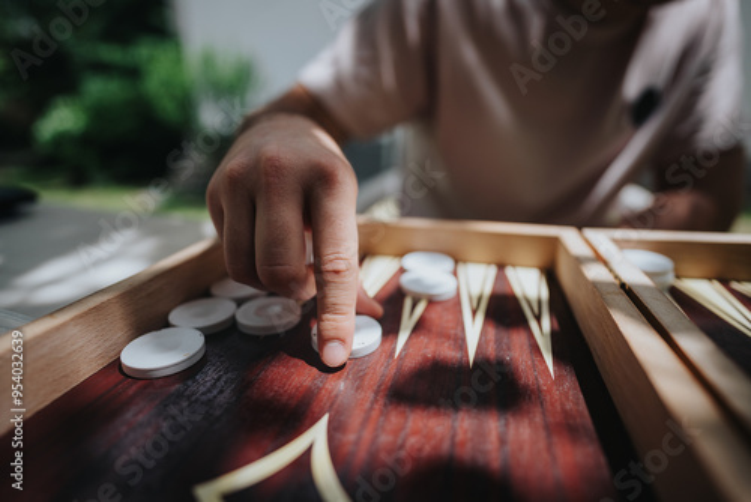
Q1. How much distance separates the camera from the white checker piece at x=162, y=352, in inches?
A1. 7.0 inches

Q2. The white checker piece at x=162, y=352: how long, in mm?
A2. 32 millimeters

